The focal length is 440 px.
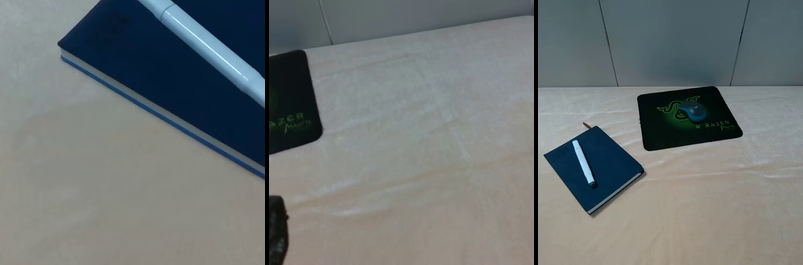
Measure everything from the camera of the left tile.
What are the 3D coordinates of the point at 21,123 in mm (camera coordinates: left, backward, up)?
(86, -338, 7)

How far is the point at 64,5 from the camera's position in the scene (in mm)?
391

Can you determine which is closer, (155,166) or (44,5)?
(155,166)

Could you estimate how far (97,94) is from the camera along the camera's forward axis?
34.9 cm

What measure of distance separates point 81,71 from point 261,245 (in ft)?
0.611

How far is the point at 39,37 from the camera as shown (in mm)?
375

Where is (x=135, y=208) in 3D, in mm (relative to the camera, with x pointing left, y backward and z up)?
(-2, -308, -52)

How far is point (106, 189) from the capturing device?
1.032 feet

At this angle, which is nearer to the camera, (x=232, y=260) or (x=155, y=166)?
(x=232, y=260)

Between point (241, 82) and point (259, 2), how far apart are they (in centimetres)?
8.9

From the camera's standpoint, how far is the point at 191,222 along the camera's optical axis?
0.304m

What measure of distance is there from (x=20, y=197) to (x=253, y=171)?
166 millimetres

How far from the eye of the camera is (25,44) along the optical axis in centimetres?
37.2

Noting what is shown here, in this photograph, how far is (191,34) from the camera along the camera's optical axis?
13.94 inches

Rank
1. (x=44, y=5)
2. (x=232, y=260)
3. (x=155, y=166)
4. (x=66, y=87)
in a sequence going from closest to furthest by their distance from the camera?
(x=232, y=260) → (x=155, y=166) → (x=66, y=87) → (x=44, y=5)

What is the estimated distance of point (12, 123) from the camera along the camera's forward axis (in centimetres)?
33.8

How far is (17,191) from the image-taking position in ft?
1.029

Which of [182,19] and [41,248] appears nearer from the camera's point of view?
[41,248]

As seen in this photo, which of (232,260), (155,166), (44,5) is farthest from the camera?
(44,5)

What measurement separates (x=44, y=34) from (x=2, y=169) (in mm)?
128

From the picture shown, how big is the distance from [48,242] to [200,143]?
130 millimetres

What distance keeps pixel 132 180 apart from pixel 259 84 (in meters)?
0.117

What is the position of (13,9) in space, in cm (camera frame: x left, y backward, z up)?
(10.9, -39.0, 11.3)
